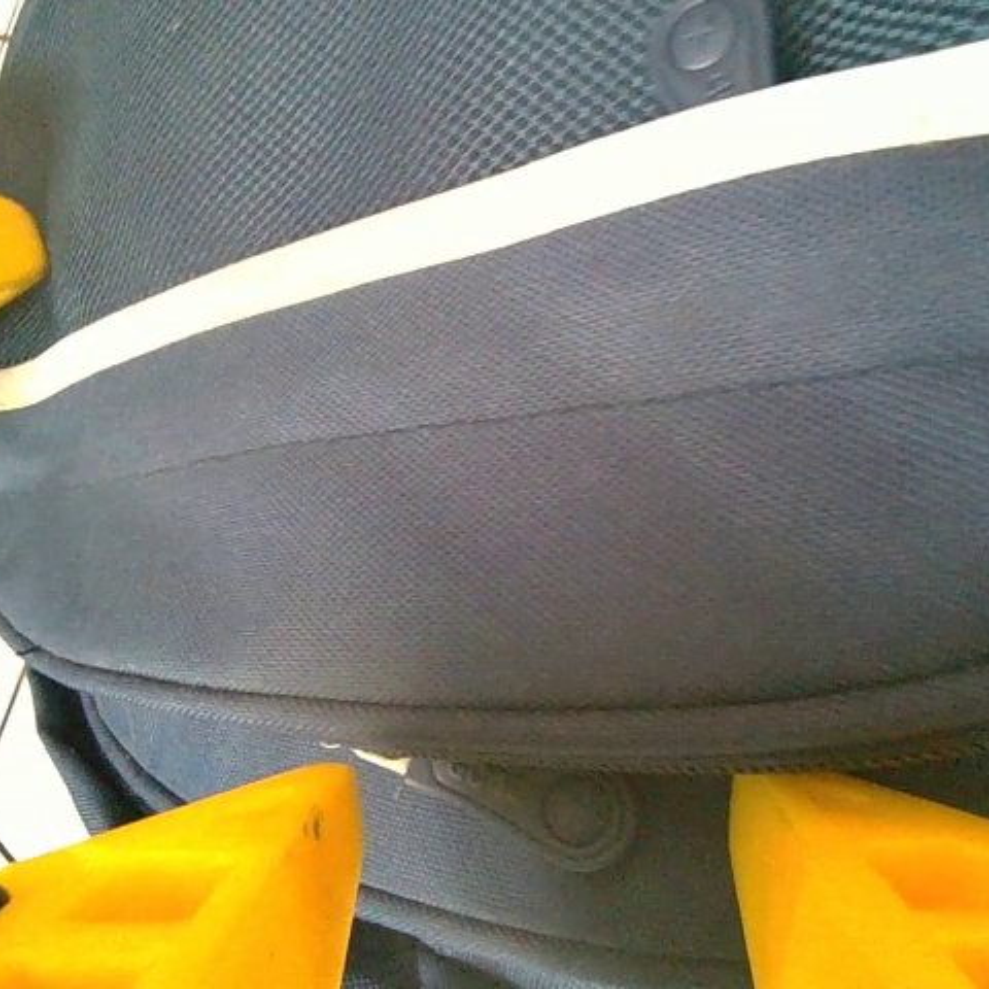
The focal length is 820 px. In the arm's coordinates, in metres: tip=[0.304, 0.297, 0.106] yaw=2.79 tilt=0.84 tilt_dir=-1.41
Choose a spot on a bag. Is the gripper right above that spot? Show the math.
Bag: pixel (493, 417)
Going straight down, the gripper lands at: (566, 798)
Gap right in the image ≈ -0.003 m
Gap up in the image ≈ 0.045 m
Image right, in the arm's axes = (cos(yaw), sin(yaw)) = (cos(2.79), sin(2.79)) = (-0.939, 0.344)
Image up, in the arm's axes = (-sin(yaw), cos(yaw)) = (-0.344, -0.939)
Move = gap right · image right + gap up · image up = -0.003 · (-0.939, 0.344) + 0.045 · (-0.344, -0.939) = (-0.013, -0.043) m
Target = tip + move = (0.304, 0.297) + (-0.013, -0.043) = (0.291, 0.254) m
Distance to move = √((-0.013)² + (-0.043)²) = 0.045 m
Lined up (within 0.02 m)? 0.045 ≥ 0.02, so no
